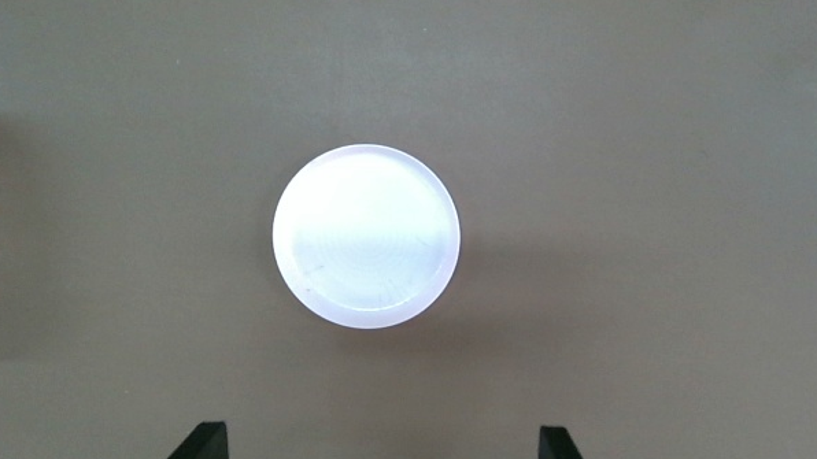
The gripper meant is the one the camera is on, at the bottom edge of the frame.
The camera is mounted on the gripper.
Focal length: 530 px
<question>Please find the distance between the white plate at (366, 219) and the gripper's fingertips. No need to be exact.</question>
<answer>38 cm.</answer>
